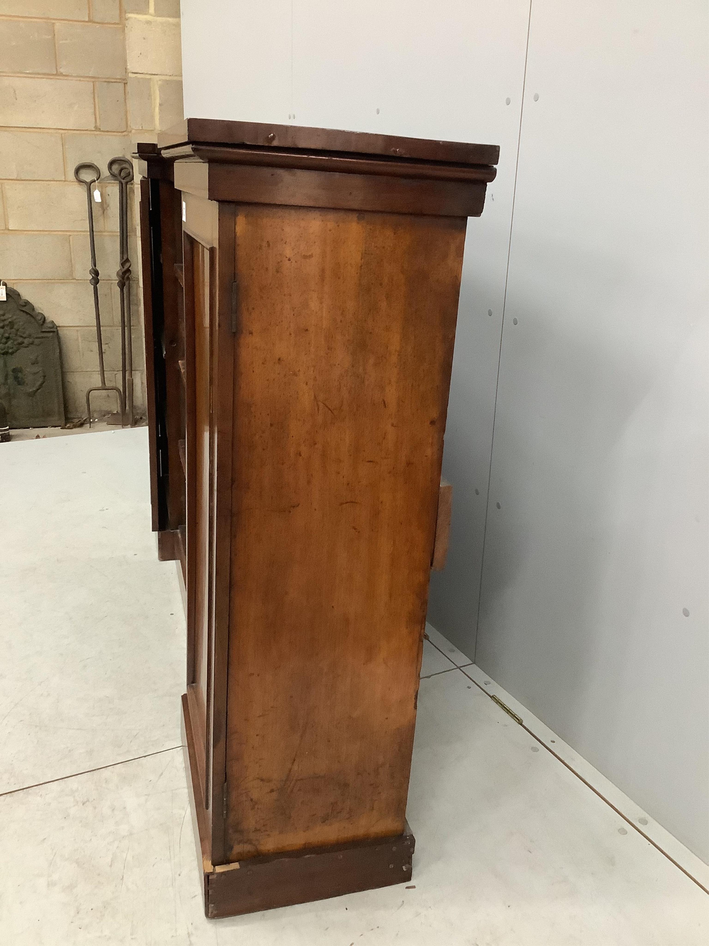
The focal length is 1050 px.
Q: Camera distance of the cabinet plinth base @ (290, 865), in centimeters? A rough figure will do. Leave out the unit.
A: 155
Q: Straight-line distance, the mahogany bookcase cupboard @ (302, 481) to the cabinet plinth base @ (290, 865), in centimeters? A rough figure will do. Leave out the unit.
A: 59
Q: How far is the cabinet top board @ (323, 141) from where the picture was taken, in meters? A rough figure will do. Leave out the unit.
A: 1.23
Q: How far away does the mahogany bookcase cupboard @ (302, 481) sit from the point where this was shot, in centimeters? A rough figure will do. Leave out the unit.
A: 138
